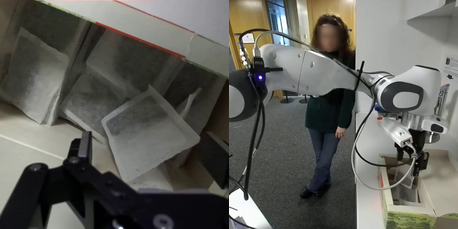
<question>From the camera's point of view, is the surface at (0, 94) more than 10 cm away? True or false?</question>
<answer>true</answer>
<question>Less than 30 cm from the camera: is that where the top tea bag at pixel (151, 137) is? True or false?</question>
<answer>true</answer>
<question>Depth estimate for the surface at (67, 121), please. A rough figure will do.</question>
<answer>about 27 cm</answer>
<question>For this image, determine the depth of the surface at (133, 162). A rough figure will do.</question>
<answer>about 19 cm</answer>
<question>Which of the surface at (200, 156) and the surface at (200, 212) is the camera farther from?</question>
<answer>the surface at (200, 156)</answer>
